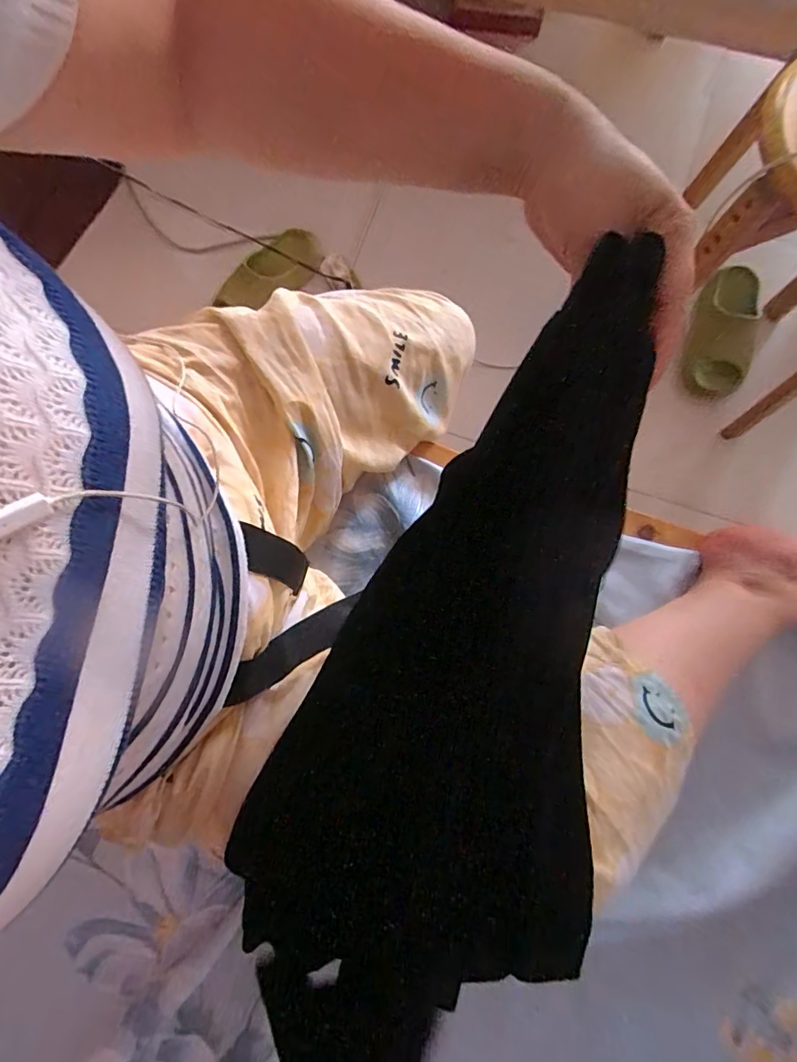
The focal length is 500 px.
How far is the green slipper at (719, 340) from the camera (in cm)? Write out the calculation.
Edge pixels: (740, 265), (706, 399)
True size across the line of sight ~ 27.1 cm
Apparent size = sqrt((740 - 706)**2 + (399 - 265)**2) = 138 px
Distance = focal length * true size / apparent size = 500 * 27.1 / 138 = 98.2 cm
